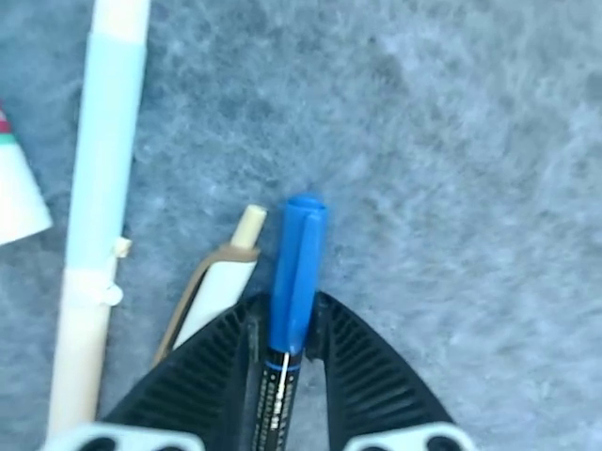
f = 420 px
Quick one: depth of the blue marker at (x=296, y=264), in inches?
It's about 4 inches away.
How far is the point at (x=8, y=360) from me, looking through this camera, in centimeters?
13 centimeters.
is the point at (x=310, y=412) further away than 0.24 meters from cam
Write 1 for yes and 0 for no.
0
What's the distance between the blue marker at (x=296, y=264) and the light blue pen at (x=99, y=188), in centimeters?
Around 5 centimeters, point to point.
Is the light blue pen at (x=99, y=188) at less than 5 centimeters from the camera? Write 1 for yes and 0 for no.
0
